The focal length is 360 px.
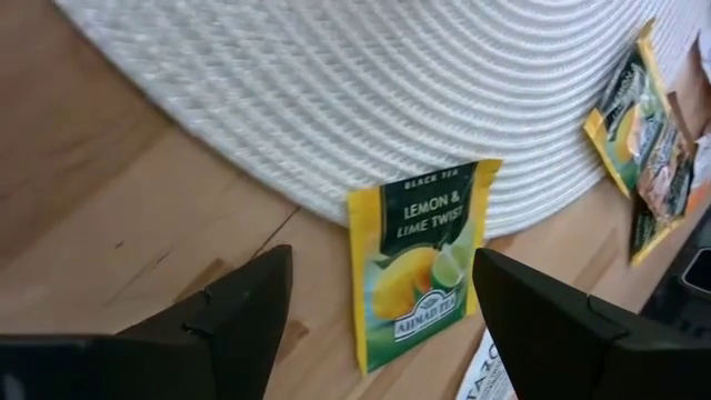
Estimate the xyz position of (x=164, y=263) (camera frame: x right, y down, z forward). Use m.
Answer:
(-0.049, 0.016, 0.092)

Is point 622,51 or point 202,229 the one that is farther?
point 622,51

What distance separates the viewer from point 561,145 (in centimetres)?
16.9

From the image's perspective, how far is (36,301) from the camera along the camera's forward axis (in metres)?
0.079

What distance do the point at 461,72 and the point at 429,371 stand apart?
0.129 metres

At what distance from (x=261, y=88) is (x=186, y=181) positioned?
30 mm

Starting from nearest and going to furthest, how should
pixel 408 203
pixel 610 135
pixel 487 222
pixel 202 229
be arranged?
1. pixel 202 229
2. pixel 408 203
3. pixel 487 222
4. pixel 610 135

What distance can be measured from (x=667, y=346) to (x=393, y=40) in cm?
9.6

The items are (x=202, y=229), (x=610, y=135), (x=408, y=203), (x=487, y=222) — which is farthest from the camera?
(x=610, y=135)

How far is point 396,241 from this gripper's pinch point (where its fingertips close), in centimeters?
1.5

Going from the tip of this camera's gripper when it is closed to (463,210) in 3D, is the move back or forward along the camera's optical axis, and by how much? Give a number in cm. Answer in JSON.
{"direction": "forward", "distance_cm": 2.7}

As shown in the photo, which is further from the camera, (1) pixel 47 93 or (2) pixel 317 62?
(2) pixel 317 62

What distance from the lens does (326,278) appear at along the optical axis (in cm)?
11.9

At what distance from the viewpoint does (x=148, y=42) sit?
0.248 ft

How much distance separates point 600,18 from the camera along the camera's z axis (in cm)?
16.0

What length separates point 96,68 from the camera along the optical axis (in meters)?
0.074

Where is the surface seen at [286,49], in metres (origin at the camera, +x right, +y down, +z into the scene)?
(-0.018, -0.039, 0.092)

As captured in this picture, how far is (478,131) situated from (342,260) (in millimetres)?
71

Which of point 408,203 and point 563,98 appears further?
point 563,98

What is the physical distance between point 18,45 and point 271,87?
49mm

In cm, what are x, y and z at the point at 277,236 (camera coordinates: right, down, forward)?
(-2.4, 1.0, 10.6)

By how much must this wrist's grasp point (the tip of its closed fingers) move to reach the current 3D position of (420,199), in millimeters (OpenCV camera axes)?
(11, -20, 13)

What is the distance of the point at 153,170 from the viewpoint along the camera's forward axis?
0.279ft

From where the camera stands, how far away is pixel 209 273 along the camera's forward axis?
99 mm

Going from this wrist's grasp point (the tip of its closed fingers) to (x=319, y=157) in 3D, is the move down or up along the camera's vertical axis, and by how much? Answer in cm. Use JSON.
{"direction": "up", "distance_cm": 3.2}

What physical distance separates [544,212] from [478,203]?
0.191ft

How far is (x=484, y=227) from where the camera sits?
15.6 cm
